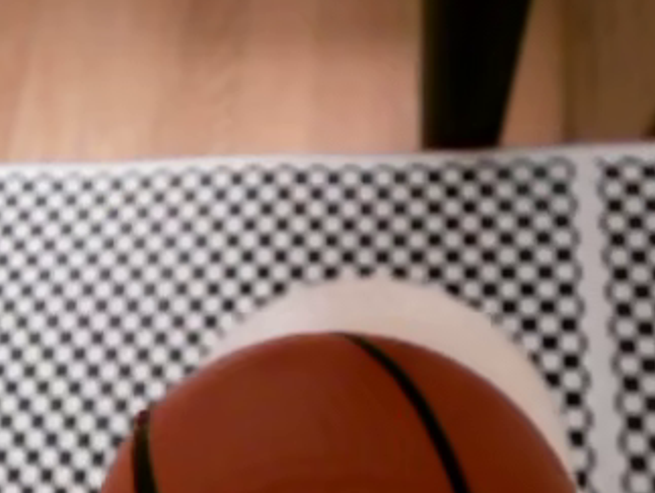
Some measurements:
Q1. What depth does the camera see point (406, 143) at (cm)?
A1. around 96.2 cm

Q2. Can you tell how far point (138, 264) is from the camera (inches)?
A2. around 10.9 in

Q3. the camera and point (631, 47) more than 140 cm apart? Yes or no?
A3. no

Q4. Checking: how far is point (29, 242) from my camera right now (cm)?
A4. around 28.4 cm

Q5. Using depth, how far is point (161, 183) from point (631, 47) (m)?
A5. around 0.460 m

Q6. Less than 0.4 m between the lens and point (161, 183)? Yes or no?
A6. yes

